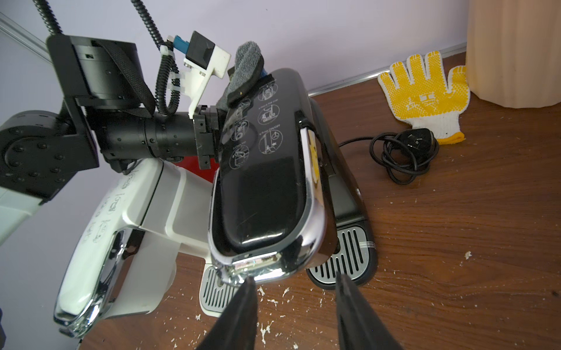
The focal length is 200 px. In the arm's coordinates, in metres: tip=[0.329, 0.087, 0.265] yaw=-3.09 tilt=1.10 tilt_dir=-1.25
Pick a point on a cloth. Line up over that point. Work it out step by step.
Cloth: pixel (244, 74)
Where the gripper would land: (369, 304)
Offset right in the image ≈ -0.050 m
Offset up in the image ≈ 0.188 m
Image right, in the arm's axes = (cos(yaw), sin(yaw)) = (cos(-3.09), sin(-3.09)) = (-0.999, -0.052)
Image up, in the arm's axes = (-sin(yaw), cos(yaw)) = (0.052, -0.999)
Move = offset right × image right + offset up × image up = -0.050 × (-0.999, -0.052) + 0.188 × (0.052, -0.999) = (0.060, -0.185) m
Target = tip + move = (0.329, 0.087) + (0.060, -0.185) = (0.389, -0.098) m
Distance to move = √(0.060² + (-0.185)²) = 0.194 m
Lined up before moving (within 0.02 m)? 0.194 ≥ 0.02, so no
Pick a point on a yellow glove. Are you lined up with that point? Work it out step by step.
Yellow glove: pixel (427, 103)
Where the gripper would land: (369, 304)
Offset right in the image ≈ 0.166 m
Offset up in the image ≈ 0.297 m
Image right, in the arm's axes = (cos(yaw), sin(yaw)) = (cos(-3.09), sin(-3.09)) = (-0.999, -0.052)
Image up, in the arm's axes = (-sin(yaw), cos(yaw)) = (0.052, -0.999)
Move = offset right × image right + offset up × image up = 0.166 × (-0.999, -0.052) + 0.297 × (0.052, -0.999) = (-0.150, -0.305) m
Target = tip + move = (0.329, 0.087) + (-0.150, -0.305) = (0.179, -0.218) m
Distance to move = √((-0.150)² + (-0.305)²) = 0.340 m
Lined up (within 0.02 m)? 0.340 ≥ 0.02, so no
